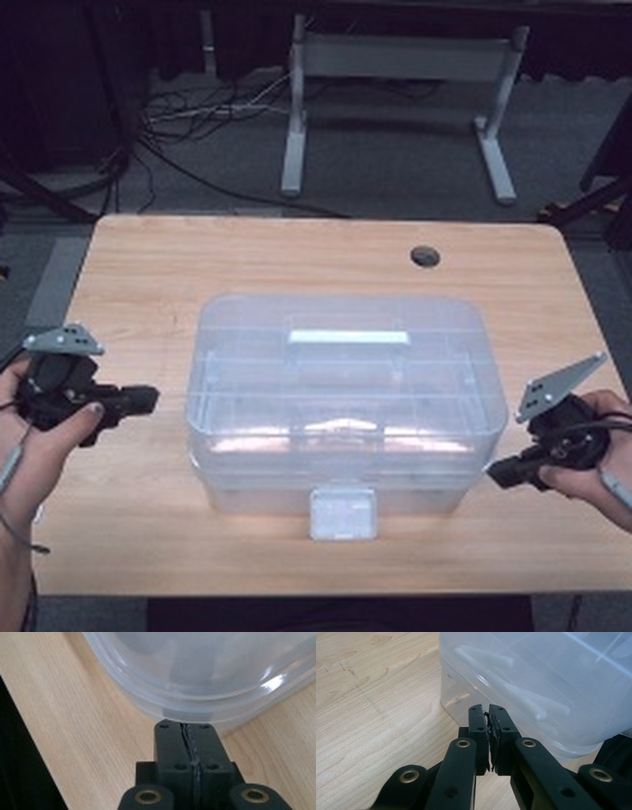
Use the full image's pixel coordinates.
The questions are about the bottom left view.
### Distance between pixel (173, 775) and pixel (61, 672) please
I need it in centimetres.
18

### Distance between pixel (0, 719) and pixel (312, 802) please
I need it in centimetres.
23

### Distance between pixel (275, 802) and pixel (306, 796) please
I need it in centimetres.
14

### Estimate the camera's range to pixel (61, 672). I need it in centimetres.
23

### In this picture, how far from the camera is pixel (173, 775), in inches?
3

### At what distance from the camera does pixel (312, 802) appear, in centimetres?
19

